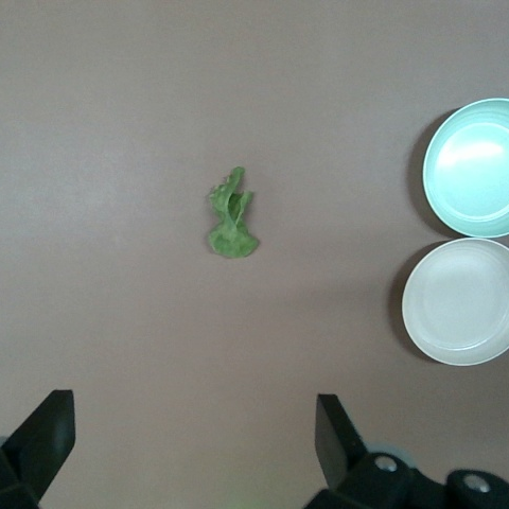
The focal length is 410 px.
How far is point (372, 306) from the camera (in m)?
0.642
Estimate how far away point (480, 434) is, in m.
0.671
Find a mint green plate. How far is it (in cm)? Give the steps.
Position in the image: (490, 163)
Opposite edges: (490, 99), (490, 237)
Size in the image = 237 - 99 = 138 px
Physical size ≈ 19.8 cm
Distance = focal length × physical size / size in the image = 410 × 19.8 / 138 = 58.8 cm
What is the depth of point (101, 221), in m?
0.623
